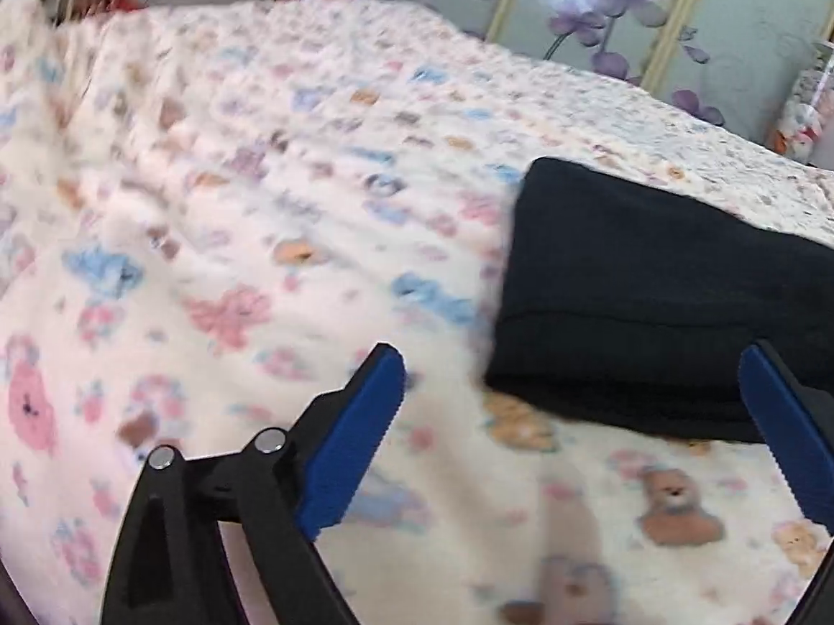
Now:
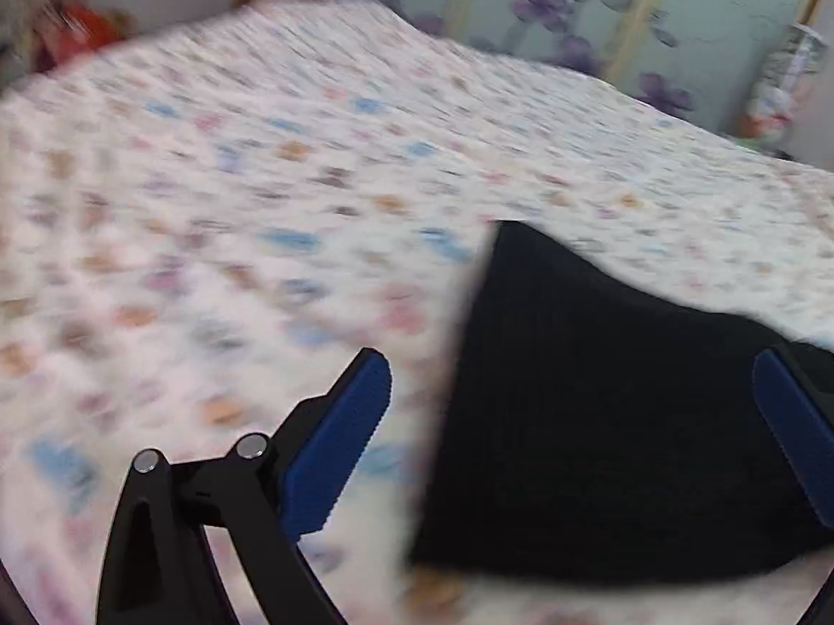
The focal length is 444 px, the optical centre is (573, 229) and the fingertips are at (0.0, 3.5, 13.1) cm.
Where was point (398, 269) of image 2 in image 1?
[470, 185]
